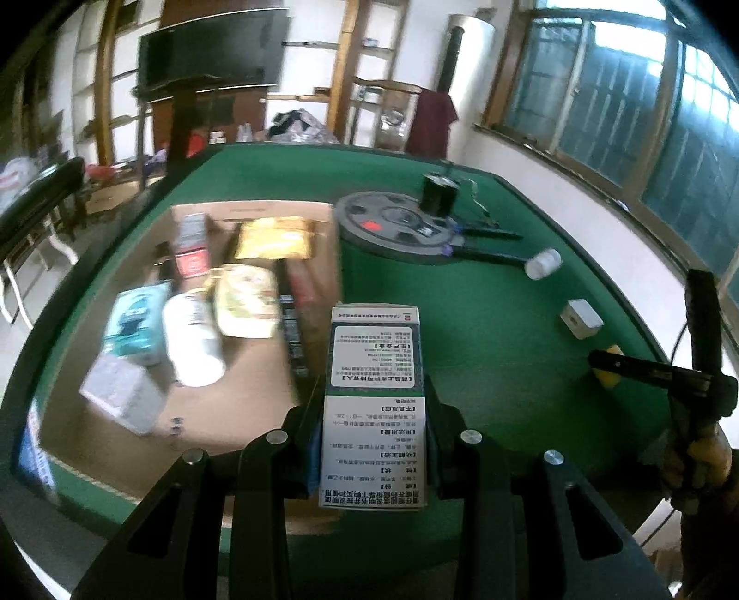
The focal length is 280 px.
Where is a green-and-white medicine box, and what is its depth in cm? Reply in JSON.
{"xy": [374, 406], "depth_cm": 9.4}
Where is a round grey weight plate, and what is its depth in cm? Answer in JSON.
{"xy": [393, 224], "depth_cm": 36.7}
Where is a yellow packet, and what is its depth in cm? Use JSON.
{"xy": [273, 238], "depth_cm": 25.3}
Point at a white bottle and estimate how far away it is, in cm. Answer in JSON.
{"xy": [192, 339], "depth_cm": 14.8}
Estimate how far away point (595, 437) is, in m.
0.181
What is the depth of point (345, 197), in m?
0.409
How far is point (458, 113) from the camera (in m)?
1.533
